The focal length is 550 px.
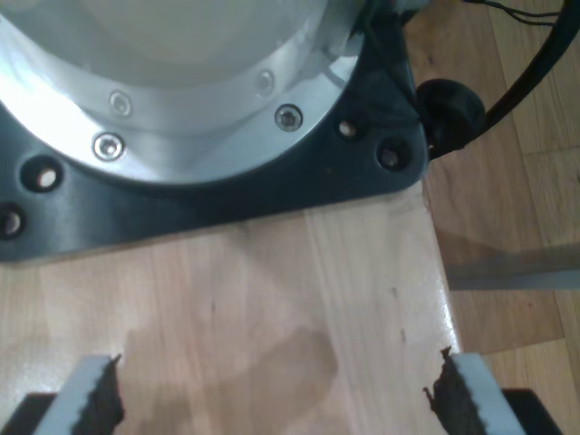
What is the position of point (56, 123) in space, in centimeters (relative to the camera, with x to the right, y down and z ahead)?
(-6.7, -2.8, 15.9)

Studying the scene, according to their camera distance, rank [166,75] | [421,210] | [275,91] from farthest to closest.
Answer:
[421,210] > [275,91] > [166,75]

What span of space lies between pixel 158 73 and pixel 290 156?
5.8 cm

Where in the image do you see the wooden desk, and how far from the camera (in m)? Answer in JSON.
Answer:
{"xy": [273, 309], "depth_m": 0.176}

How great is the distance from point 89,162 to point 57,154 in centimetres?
1.6

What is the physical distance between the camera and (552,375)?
914mm

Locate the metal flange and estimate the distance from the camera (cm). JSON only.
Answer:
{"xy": [173, 82], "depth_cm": 13.4}

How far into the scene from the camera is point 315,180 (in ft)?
0.583

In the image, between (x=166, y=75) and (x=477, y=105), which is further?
(x=477, y=105)

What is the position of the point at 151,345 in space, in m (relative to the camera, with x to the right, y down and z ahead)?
(-0.043, 0.038, 0.170)

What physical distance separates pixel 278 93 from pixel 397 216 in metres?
0.057

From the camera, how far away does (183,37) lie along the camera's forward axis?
117mm

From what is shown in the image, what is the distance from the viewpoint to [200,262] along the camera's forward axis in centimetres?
17.5

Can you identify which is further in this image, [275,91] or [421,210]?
[421,210]

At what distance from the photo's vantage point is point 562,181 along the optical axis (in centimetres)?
97.1

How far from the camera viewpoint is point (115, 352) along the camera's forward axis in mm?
169

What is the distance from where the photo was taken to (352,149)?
0.180 meters

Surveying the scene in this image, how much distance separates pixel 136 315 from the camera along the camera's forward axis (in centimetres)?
17.1

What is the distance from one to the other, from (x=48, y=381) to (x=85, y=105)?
82 millimetres
